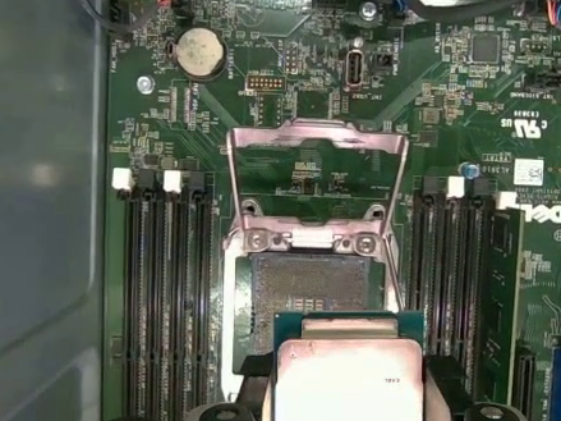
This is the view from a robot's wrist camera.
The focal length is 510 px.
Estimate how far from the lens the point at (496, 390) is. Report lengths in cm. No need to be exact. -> ~20 cm
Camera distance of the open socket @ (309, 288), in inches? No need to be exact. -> ~9 in
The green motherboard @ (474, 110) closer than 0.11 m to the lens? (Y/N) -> N
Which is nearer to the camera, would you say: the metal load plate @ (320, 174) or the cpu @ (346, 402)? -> the cpu
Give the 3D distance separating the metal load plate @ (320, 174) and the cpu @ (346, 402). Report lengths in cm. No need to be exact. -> ~10 cm
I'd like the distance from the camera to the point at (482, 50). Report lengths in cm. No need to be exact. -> ~21 cm
